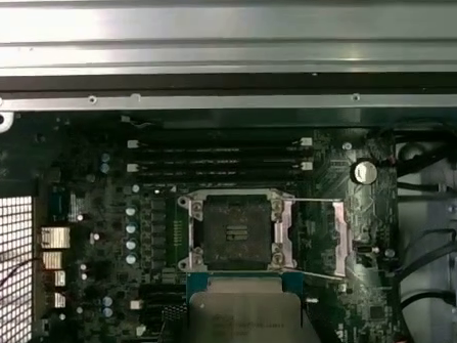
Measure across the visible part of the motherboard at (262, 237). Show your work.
Actual size ≈ 29.9 cm
Edge pixels: (42, 236), (395, 238)
Apparent size = √((395 − 42)² + (238 − 236)²) = 353 px
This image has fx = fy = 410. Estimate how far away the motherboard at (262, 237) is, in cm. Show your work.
Depth = focal length × actual size / apparent size = 410 × 29.9 / 353 = 34.7 cm
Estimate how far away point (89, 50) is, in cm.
38.5
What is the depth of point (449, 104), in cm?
21.2
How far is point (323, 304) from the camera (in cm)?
35.3
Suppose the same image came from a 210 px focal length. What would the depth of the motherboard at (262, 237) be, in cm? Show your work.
Depth = focal length × actual size / apparent size = 210 × 29.9 / 353 = 17.8 cm
